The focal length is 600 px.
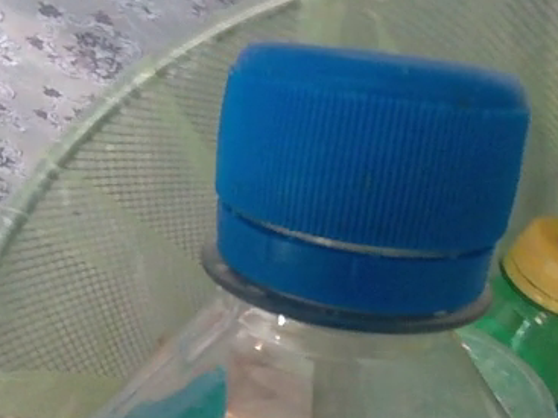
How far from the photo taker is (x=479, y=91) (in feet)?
0.207

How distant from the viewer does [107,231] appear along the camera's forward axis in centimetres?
21.8

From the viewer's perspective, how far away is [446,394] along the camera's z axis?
0.070m

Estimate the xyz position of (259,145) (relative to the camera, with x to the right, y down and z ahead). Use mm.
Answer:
(-2, -7, 66)

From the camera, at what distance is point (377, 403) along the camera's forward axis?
0.215 feet

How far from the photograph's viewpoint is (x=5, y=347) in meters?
0.196

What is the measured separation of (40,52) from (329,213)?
0.398 m

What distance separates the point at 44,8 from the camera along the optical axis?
373mm

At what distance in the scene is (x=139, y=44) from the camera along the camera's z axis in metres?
0.400

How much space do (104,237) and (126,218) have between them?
0.011 metres

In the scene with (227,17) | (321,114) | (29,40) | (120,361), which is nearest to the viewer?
(321,114)

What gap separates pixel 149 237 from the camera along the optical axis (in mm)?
230

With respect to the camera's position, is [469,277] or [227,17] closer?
[469,277]

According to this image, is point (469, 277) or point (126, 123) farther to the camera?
point (126, 123)

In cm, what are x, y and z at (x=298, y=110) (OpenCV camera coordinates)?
(0.2, -1.0, 6.3)

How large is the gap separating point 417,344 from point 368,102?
29mm

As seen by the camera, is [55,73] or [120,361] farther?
[55,73]

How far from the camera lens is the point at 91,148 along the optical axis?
0.672 feet

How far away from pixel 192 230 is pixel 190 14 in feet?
0.611

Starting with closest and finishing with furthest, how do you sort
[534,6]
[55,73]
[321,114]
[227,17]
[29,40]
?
1. [321,114]
2. [534,6]
3. [227,17]
4. [29,40]
5. [55,73]

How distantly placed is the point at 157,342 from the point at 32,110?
11.58 inches

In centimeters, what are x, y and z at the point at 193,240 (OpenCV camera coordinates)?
(-3.5, 1.3, 24.3)
